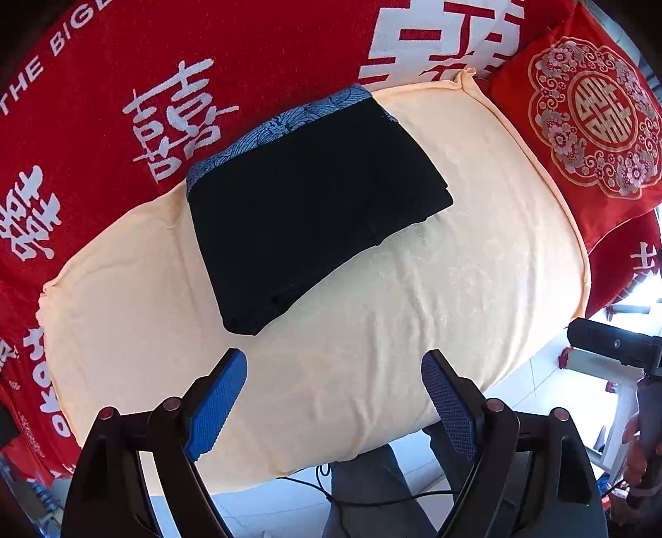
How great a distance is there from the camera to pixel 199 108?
0.762ft

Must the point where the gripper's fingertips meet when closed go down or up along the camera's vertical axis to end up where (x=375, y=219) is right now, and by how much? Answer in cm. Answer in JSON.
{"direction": "up", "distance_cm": 9.6}

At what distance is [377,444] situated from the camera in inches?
11.50

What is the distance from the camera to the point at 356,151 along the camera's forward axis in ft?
0.861

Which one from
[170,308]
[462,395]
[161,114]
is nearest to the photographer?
[462,395]

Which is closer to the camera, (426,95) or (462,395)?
(462,395)

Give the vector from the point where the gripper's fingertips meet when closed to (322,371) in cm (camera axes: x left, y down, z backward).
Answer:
(1.4, 7.5, -16.4)

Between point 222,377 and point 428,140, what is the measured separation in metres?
0.392

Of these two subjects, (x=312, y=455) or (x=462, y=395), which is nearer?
(x=462, y=395)

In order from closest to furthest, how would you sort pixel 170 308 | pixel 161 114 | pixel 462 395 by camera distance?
pixel 462 395 → pixel 161 114 → pixel 170 308

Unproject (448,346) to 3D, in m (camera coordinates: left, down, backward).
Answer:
(-0.149, 0.086, -0.302)

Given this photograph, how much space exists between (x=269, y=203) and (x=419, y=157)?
0.183 m

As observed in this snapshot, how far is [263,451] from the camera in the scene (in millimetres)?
285

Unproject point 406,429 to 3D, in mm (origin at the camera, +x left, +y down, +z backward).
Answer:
(-98, 202, -294)

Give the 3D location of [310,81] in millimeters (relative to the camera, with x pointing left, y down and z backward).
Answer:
(32, -271, -271)

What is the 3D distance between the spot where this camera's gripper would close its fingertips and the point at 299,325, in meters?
0.173

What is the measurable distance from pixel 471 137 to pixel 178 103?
43.5cm

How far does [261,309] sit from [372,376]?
0.516 feet

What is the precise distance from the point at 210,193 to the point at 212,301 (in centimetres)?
13.4

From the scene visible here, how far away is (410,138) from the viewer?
0.880ft

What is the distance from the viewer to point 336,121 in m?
0.263

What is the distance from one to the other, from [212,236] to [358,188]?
0.165 m

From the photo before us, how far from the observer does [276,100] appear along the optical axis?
0.278m

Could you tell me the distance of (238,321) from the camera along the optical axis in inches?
9.45

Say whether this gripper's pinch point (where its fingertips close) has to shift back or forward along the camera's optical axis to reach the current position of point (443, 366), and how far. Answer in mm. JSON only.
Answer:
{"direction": "back", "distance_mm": 40}

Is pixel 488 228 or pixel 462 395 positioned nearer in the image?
pixel 462 395

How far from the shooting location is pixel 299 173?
0.847 ft
